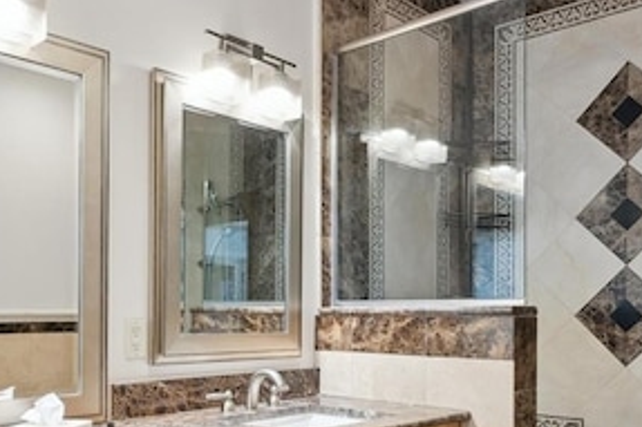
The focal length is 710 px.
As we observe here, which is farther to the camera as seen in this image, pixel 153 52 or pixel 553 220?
pixel 553 220

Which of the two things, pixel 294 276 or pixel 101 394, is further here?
pixel 294 276

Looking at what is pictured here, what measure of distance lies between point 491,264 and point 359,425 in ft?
2.98

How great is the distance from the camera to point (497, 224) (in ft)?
8.89

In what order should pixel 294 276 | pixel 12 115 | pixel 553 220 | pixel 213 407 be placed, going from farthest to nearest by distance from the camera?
pixel 553 220 > pixel 294 276 > pixel 213 407 > pixel 12 115

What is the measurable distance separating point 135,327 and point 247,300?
485mm

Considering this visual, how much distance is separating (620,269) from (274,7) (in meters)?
1.80

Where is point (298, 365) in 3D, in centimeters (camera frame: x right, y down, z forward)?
(-9, 58, 261)

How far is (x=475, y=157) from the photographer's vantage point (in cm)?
280

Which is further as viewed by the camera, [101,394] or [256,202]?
[256,202]

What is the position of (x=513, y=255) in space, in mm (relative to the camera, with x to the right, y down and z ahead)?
(703, 168, 2664)

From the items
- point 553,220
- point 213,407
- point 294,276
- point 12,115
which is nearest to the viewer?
point 12,115

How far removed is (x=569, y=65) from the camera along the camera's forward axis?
3376 millimetres

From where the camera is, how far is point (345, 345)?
262 centimetres

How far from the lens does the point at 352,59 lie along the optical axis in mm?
2904

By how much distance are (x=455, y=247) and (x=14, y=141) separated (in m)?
1.57

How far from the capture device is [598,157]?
323cm

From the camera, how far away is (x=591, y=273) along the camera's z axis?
3.18 metres

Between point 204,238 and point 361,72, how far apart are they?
1.01m

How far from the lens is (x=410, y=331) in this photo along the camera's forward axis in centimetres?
242

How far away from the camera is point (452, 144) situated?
9.40ft

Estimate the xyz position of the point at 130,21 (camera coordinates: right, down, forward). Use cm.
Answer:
(-58, -57, 220)

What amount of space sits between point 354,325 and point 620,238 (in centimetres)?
130
